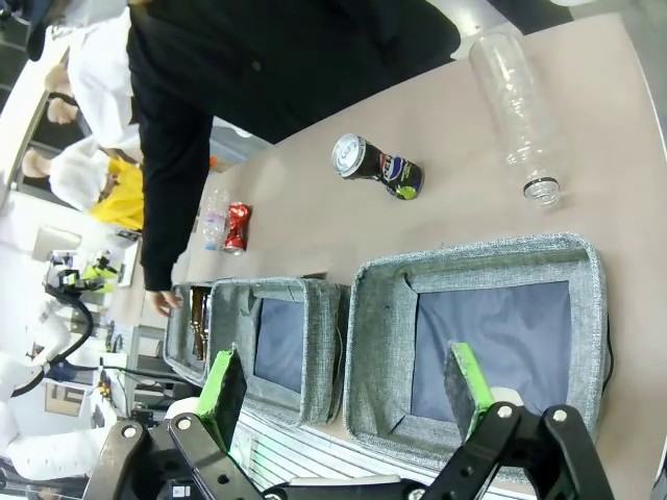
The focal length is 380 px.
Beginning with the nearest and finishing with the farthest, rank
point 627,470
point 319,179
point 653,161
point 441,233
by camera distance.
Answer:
point 627,470, point 653,161, point 441,233, point 319,179

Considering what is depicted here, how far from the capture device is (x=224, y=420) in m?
0.116

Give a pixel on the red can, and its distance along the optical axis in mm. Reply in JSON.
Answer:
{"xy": [238, 228], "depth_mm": 880}

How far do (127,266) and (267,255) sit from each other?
2.285m

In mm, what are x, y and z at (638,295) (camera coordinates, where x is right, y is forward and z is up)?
(302, 288, -37)

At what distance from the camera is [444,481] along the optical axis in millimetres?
73

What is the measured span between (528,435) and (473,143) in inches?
18.12

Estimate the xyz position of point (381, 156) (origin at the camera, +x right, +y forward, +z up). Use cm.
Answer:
(6.3, 48.4, 13.4)

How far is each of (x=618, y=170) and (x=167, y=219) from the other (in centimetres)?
84.1

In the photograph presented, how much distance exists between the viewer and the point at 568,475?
6.9 centimetres

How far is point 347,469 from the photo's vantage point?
67.9cm

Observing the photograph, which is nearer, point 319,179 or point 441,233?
point 441,233

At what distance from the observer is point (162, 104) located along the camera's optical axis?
68.9cm

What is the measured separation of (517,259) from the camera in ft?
1.203

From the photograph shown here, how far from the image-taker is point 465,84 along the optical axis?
504mm

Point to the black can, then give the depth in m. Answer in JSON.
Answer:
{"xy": [377, 166], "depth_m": 0.479}

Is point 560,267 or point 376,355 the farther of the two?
point 376,355

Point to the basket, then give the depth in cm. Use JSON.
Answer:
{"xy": [380, 345], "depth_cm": 48.3}

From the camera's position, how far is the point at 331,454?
0.717m

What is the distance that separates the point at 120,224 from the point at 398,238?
241.9 cm
